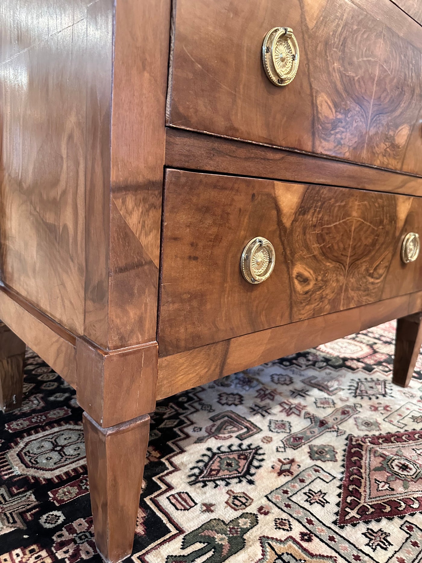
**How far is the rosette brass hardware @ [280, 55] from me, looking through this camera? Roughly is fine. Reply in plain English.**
Roughly 552 millimeters from the viewpoint.

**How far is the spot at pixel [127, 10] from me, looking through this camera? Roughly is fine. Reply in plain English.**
Roughly 444 millimeters from the viewpoint.

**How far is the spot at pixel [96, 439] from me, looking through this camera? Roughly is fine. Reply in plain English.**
Roughly 519 millimeters from the viewpoint.

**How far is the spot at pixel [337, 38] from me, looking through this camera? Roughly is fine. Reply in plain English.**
Roughly 618 millimeters from the viewpoint.

